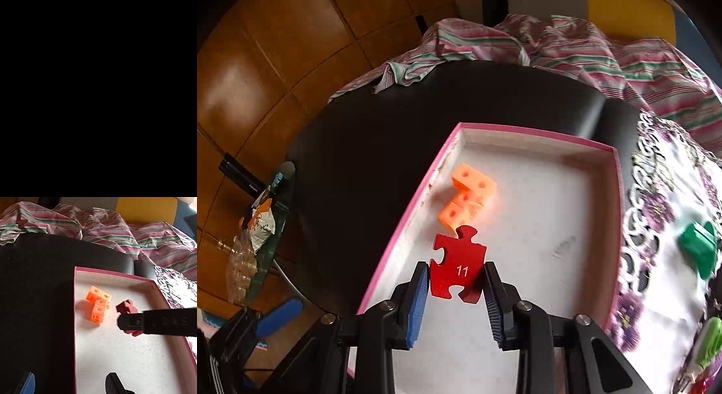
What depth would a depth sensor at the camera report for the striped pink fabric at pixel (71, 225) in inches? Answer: approx. 24.2 inches
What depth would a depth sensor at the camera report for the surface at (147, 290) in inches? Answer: approx. 14.5 inches
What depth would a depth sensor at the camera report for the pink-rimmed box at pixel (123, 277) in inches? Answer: approx. 13.6 inches
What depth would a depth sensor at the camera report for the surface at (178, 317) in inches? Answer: approx. 4.3 inches
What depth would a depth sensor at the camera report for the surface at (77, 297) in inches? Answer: approx. 11.4 inches
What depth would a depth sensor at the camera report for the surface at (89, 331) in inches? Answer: approx. 9.2 inches
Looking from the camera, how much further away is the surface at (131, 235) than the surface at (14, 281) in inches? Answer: approx. 16.5 inches
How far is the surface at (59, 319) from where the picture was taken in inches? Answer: approx. 9.8 inches
